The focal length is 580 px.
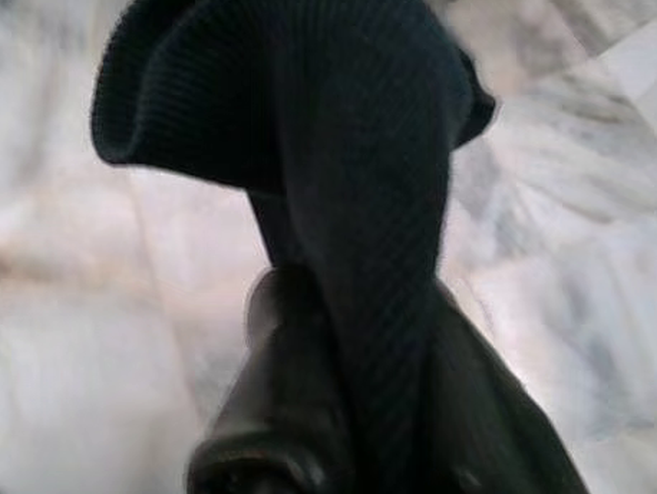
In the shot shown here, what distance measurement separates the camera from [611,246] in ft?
3.199

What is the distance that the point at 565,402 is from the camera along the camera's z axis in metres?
0.855

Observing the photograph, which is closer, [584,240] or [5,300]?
[5,300]

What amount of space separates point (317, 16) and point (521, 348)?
2.900ft

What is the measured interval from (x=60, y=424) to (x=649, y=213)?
3.225 feet

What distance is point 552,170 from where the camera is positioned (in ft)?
3.408

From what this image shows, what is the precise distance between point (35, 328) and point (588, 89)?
107.1 cm

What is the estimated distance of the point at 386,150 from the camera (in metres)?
0.062

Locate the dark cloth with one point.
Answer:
(316, 125)

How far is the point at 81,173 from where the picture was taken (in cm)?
93.7

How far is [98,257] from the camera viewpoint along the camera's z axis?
86.8cm

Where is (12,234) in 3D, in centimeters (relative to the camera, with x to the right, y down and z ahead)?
(-49.7, -1.9, 87.1)

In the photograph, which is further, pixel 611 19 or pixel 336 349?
pixel 611 19

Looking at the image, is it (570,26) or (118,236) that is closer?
(118,236)

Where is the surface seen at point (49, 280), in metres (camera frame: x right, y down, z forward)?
(-0.422, 0.051, 0.842)

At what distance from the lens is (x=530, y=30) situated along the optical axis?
3.990 ft

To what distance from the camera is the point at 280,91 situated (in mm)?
69

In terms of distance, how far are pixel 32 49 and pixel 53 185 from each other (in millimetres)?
327
